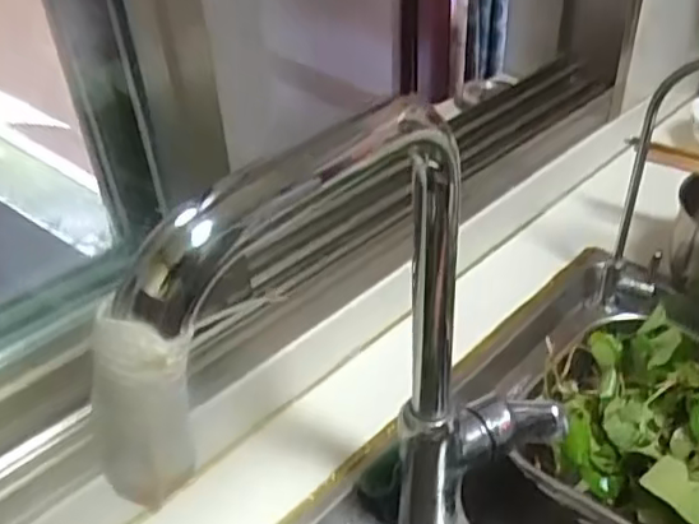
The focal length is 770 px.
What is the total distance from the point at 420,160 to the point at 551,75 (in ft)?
1.961

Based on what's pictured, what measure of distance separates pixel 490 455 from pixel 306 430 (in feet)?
0.474

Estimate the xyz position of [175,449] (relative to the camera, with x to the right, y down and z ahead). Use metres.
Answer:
(-0.056, 0.063, 0.269)

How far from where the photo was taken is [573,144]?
83.7 centimetres

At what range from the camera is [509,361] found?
2.240 ft

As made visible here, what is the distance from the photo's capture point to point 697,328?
0.711 m

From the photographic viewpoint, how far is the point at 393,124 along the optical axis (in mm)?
352

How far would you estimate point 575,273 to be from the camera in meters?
0.767

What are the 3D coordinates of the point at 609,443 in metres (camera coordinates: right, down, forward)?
(0.214, 0.150, 0.599)

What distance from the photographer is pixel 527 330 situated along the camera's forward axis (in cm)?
71.1

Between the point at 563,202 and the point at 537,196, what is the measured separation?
0.152 feet

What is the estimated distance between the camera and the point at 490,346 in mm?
676

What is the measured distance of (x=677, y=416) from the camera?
0.621 meters

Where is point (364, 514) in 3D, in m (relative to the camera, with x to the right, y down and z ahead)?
(0.011, 0.188, 0.564)

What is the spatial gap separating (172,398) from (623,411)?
44.8cm

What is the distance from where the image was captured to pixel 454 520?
548mm
